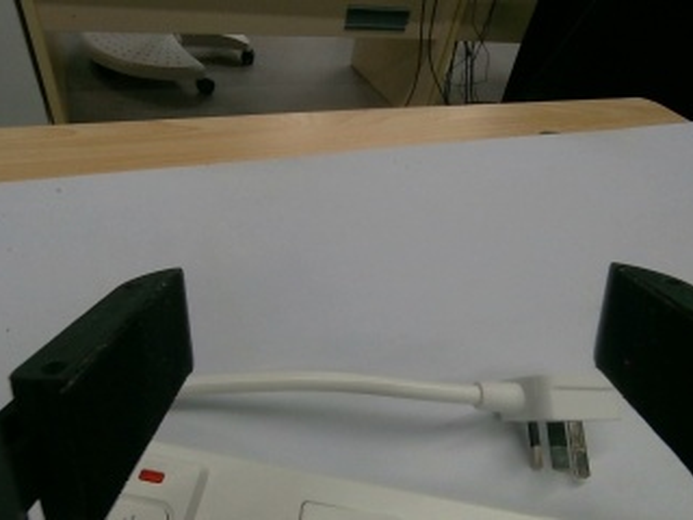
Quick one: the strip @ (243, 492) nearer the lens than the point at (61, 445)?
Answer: no
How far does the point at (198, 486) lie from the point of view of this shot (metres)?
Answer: Close to 0.13 metres.
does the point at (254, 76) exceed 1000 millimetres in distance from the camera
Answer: yes
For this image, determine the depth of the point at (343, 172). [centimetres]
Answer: Its depth is about 32 centimetres.
